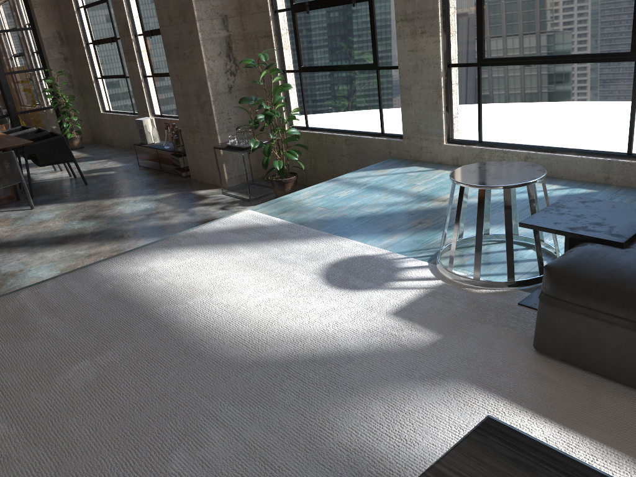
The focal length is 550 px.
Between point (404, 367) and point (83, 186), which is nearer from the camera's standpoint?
point (404, 367)

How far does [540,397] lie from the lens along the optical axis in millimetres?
1841

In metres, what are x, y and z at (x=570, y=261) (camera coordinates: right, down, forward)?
(0.89, 0.08, 1.95)

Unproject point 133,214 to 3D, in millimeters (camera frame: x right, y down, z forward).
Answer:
(-2042, -265, 6107)

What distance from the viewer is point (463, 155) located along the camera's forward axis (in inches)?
182

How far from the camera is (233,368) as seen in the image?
7.30ft

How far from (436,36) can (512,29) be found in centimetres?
63

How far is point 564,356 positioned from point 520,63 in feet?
9.00

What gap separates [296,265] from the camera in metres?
3.11

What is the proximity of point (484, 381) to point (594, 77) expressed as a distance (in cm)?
266

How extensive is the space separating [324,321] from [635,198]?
2.28 metres

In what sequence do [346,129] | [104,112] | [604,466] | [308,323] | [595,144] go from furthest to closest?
[104,112] > [346,129] > [595,144] > [308,323] > [604,466]

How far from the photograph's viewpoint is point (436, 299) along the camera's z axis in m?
2.56

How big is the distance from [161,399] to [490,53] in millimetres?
3494

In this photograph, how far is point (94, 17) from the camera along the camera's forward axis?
971 cm

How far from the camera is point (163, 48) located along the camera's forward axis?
814cm

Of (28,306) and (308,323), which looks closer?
(308,323)

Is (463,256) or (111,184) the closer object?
(463,256)

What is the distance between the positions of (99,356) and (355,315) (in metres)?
1.15

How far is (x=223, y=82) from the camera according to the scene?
637 cm

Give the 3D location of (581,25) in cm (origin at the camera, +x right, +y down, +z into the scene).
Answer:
(174, -141, 364)

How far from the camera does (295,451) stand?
1.75 m

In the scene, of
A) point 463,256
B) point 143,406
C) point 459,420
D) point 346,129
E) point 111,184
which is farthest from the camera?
point 111,184
